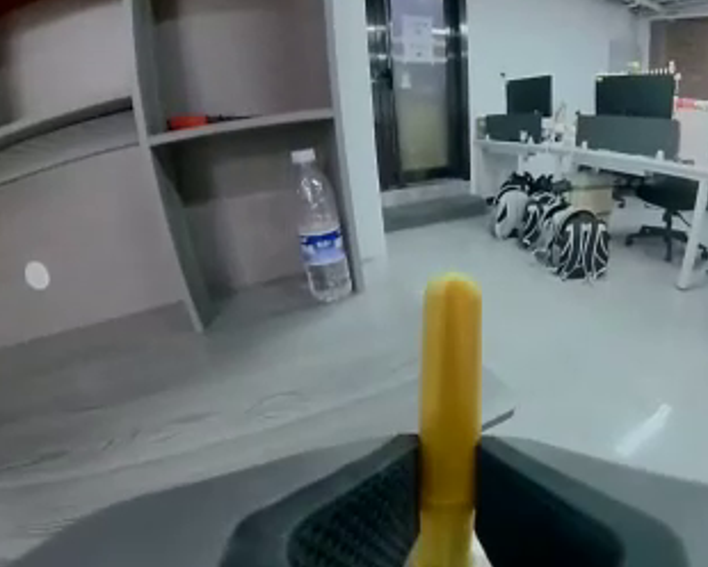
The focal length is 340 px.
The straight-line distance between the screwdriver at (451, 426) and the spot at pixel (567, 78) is 15 ft.
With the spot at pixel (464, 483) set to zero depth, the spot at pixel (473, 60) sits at 9 ft.
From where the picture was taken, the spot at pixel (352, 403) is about 1 ft away.
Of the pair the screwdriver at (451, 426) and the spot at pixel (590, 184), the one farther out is the spot at pixel (590, 184).
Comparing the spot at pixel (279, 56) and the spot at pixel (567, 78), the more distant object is the spot at pixel (567, 78).
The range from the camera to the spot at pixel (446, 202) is 11 ft.
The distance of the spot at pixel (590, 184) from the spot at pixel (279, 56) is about 8 ft.
